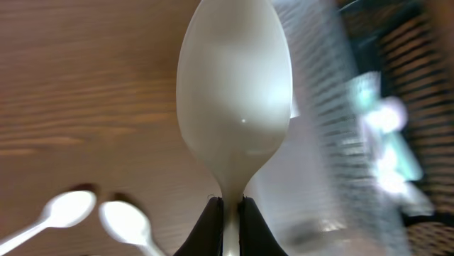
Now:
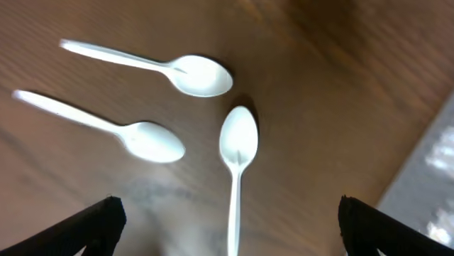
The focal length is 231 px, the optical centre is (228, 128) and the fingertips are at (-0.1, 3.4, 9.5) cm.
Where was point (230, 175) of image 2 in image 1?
[139, 249]
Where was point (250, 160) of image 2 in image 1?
[147, 230]
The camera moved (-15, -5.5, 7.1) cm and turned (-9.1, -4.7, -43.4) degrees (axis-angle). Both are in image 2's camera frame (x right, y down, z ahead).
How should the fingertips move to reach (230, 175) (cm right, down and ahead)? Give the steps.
Match in image 1: (139, 249)
Lens distortion: small
Without the rotation = (139, 249) rotated by (9.1, 4.7, 43.4) degrees = (121, 127)
Parallax in x = 121 - 230 = -109 px
Pixels from centre = 121 - 228 = -107 px
Depth = (focal length · move right - pixels from centre · move ahead) / parallax = (231 · (-15) - (-107) · 7.1) / (-109) = (-3465 - (-759.7)) / (-109) = -2705.3 / (-109) = 24.8 cm
Right of the camera = (x - centre x) · depth / focal length = (230 - 228) · 24.8 / 231 = 0.2 cm
Down from the camera = (y - centre y) · depth / focal length = (175 - 128) · 24.8 / 231 = 5.0 cm
Offset = (right, down, depth) - fingertips = (0.2, 5.0, 24.8) - (-0.1, 3.4, 9.5) = (0.3, 1.6, 15.3) cm
Would closing now pinch that exact spot? no
